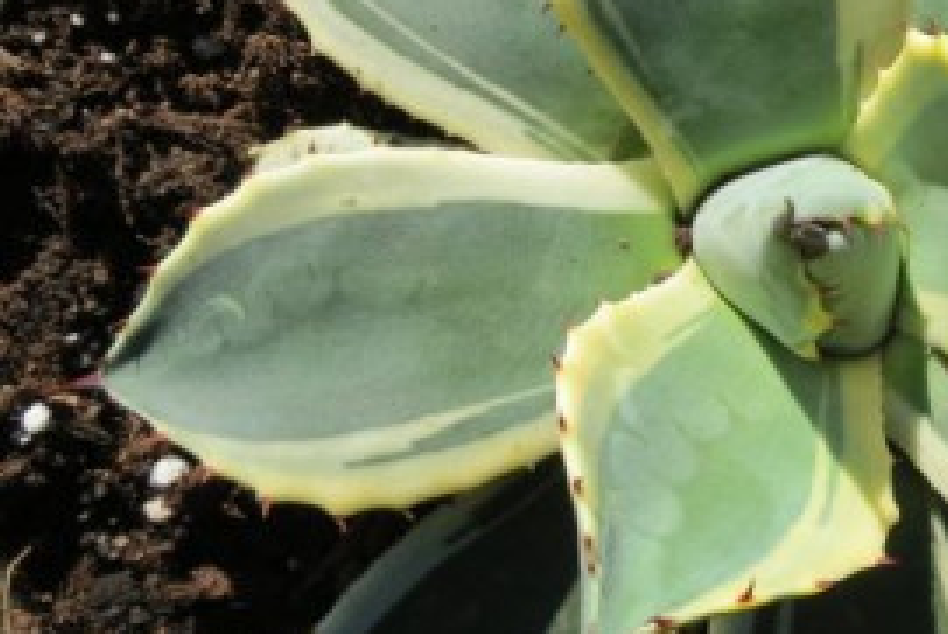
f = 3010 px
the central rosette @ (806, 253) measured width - 37 millimetres
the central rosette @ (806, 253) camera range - 498 millimetres
